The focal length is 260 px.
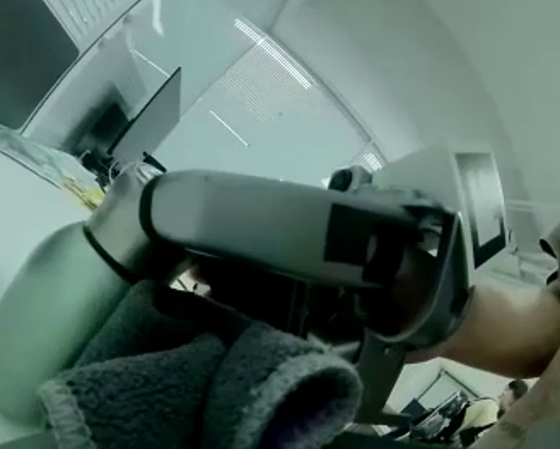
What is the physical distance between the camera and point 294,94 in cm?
206.9

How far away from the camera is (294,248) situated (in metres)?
0.085

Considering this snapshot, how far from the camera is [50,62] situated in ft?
1.218

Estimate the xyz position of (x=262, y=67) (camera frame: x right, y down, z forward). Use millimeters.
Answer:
(-69, -1211, 1962)

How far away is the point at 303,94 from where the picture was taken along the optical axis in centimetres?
209.4

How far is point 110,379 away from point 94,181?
2.284 ft

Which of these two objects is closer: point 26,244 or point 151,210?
point 151,210

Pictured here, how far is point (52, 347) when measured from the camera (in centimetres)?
6.6

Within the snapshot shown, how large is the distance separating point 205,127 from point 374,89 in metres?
1.468

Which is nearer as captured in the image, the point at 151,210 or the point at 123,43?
the point at 151,210

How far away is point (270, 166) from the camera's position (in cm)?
203.4

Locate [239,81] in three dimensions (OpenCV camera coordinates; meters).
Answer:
(-0.239, -1.087, 1.910)

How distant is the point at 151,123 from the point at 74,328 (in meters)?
1.002

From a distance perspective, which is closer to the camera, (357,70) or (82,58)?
(82,58)

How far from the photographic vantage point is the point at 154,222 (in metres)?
0.073

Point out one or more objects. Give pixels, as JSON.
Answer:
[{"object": "folded dark grey cloth", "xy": [185, 436]}]

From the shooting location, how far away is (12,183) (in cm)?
24.0

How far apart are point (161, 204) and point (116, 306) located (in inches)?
2.08
